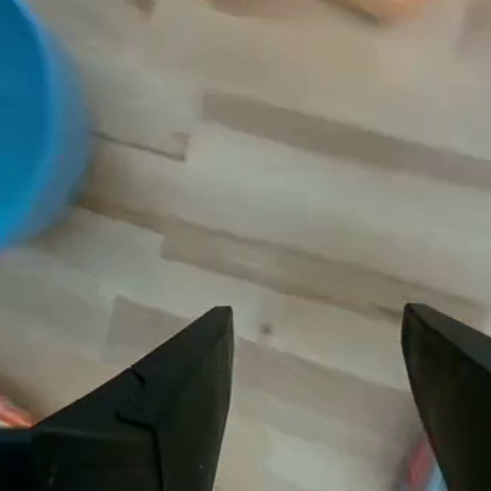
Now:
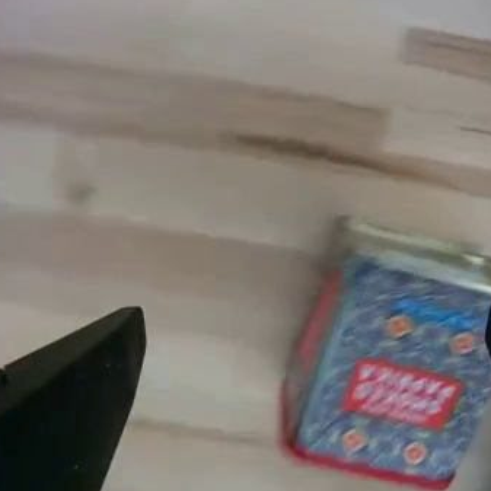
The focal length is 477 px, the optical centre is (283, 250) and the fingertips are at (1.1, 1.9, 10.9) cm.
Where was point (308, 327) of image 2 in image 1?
[414, 459]
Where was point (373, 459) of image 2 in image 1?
out of view
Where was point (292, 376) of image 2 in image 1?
out of view
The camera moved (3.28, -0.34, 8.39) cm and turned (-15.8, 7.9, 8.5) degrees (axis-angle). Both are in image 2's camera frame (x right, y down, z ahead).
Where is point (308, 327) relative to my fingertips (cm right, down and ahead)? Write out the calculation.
Same point in image 1: (414, 459)
Lens distortion: small
Corrected for the turn = (414, 459) rotated by (15.8, -7.9, -8.5) degrees = (356, 298)
Shift in x = 356 − 308 = 48 px
Pixels from centre = 356 − 283 = 73 px
Depth = (focal length × move right − pixels from centre × move ahead) / shift = (477 × 3.28 − 73 × 8.39) / 48 = (1564.56 − 612.47) / 48 = 952.09 / 48 = 19.8 cm
Right of the camera = (x − centre x) × depth / focal length = (308 − 283) × 19.8 / 477 = 1.0 cm
Down from the camera = (y − centre y) × depth / focal length = (327 − 250) × 19.8 / 477 = 3.2 cm
From the fingertips = (right, down, depth) − fingertips = (1.0, 3.2, 19.8) − (1.1, 1.9, 10.9) = (-0.1, 1.3, 8.9) cm
Would closing now pinch that exact spot? no
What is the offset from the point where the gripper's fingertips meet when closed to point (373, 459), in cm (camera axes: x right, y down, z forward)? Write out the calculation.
Same point in image 1: out of view, so can't triangulate
Depth ≈ 16.5 cm
Right of the camera = (x − centre x) × depth / focal length = (373 − 283) × 16.5 / 477 = 3.1 cm
Down from the camera = (y − centre y) × depth / focal length = (459 − 250) × 16.5 / 477 = 7.2 cm
From the fingertips = (right, down, depth) − fingertips = (3.1, 7.2, 16.5) − (1.1, 1.9, 10.9) = (2.0, 5.3, 5.6) cm
Would closing now pinch that exact spot? no
